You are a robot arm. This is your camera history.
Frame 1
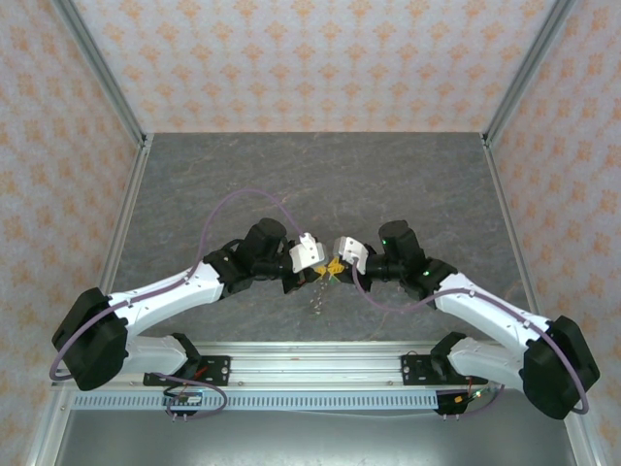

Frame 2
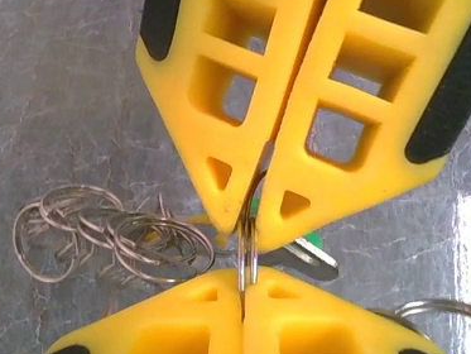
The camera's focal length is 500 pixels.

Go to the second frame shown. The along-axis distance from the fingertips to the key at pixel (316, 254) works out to 108 millimetres.
